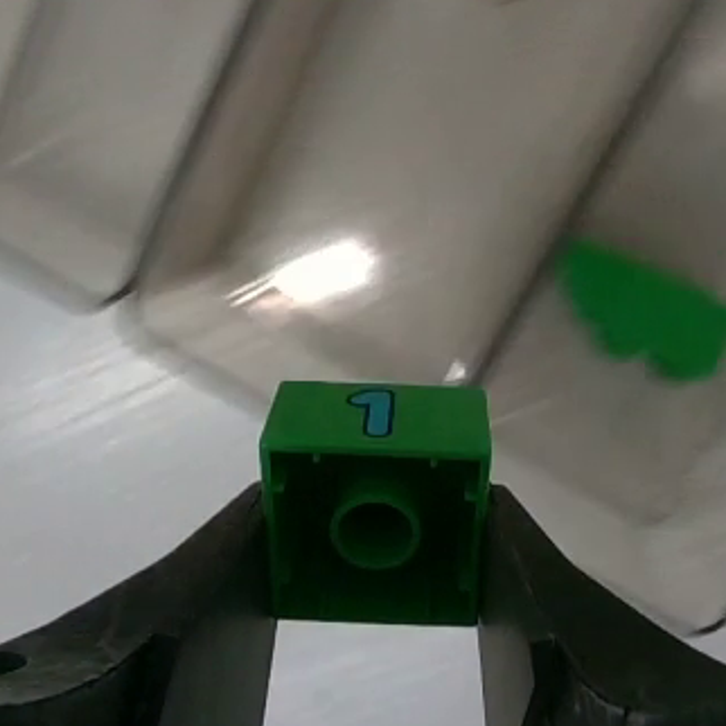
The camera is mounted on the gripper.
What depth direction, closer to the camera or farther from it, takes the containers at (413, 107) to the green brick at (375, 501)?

closer

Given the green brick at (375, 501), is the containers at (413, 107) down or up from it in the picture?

up

